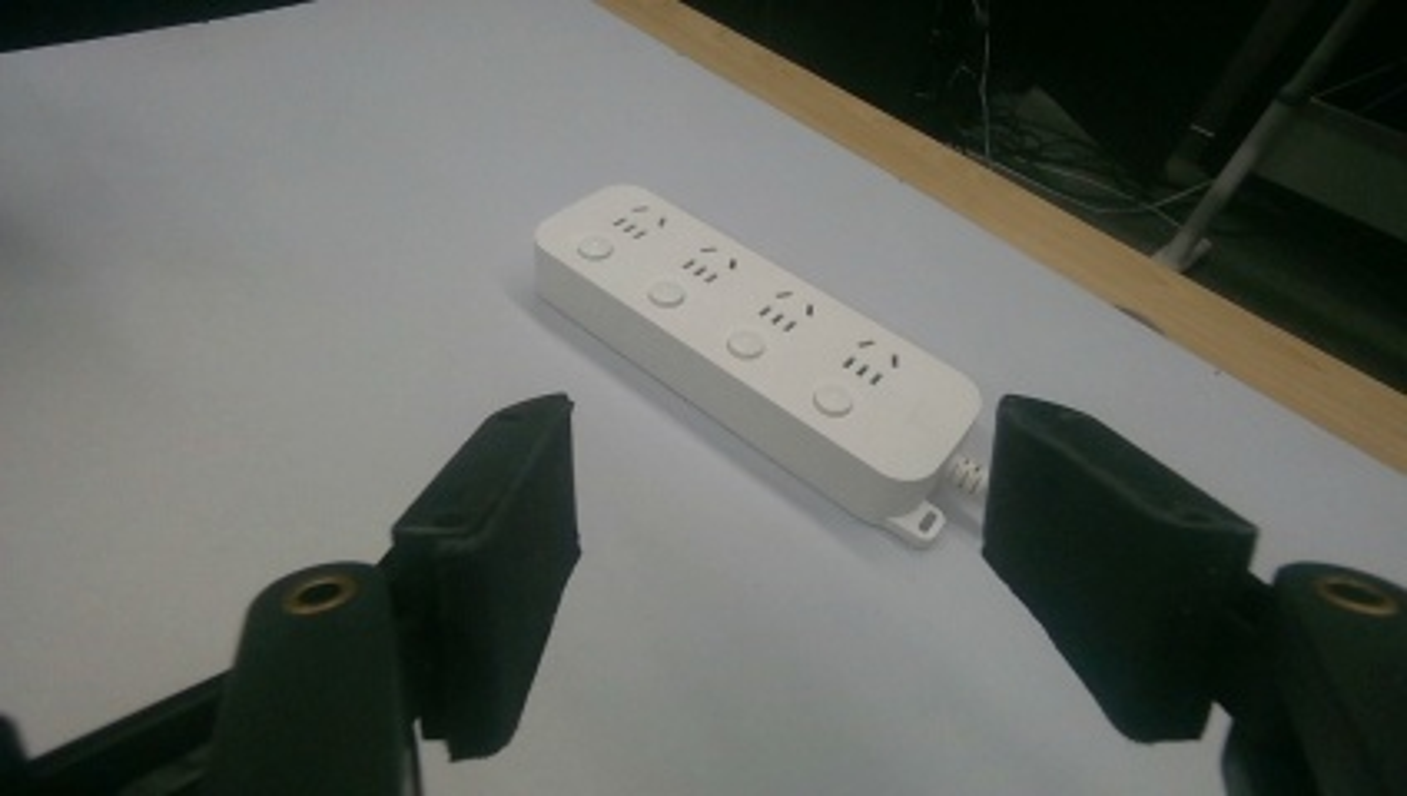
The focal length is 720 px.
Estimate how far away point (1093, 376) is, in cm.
34.4
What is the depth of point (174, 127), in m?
0.399
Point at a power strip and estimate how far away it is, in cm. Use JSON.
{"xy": [824, 389], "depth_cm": 27.5}
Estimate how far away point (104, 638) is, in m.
0.218
